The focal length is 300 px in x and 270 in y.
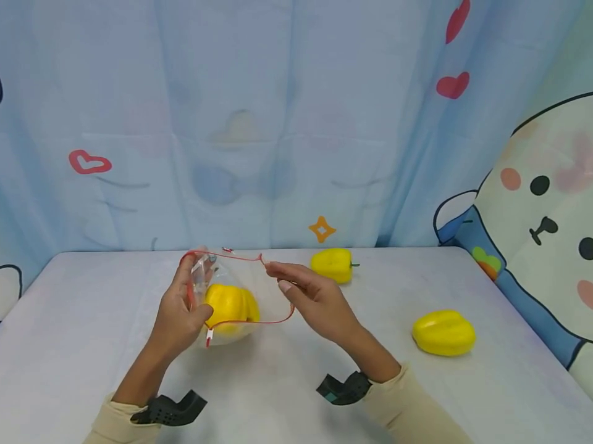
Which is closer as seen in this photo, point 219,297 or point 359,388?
point 359,388

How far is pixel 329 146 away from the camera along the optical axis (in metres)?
0.574

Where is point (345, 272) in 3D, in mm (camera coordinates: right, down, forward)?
(100, 117, 641)

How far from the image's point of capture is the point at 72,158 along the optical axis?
51.6cm

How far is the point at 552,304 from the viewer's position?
576 mm

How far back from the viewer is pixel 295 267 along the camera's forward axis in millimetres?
410

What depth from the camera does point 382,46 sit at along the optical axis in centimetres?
45.1

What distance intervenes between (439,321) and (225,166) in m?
0.483

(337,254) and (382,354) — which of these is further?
(337,254)

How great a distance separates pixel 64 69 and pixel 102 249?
444 mm

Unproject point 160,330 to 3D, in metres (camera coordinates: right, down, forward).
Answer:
(-0.165, 0.146, 0.356)

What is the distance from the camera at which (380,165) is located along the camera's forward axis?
602 mm

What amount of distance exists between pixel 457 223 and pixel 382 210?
217mm

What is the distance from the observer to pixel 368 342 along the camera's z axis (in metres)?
0.371

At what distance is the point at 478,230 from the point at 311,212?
0.414m

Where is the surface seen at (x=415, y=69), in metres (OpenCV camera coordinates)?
(0.183, -0.262, 0.480)

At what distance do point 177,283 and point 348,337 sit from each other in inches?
8.88

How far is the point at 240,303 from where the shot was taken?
448mm

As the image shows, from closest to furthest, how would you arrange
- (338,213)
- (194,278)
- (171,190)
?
(194,278), (171,190), (338,213)

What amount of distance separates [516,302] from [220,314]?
59.9 cm

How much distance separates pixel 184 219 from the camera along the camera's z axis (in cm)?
65.7

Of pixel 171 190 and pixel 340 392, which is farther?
pixel 171 190

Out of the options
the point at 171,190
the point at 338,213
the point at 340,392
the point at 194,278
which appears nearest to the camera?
the point at 340,392
